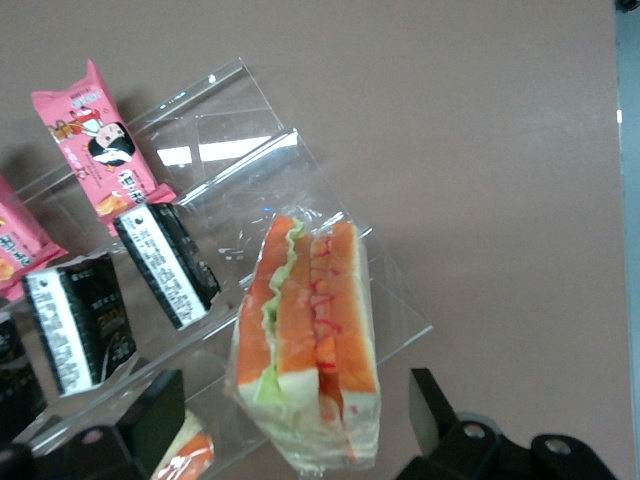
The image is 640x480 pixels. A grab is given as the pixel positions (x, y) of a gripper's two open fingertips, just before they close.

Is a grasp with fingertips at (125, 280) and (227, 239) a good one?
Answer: Yes

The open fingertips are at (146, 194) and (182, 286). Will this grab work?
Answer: No

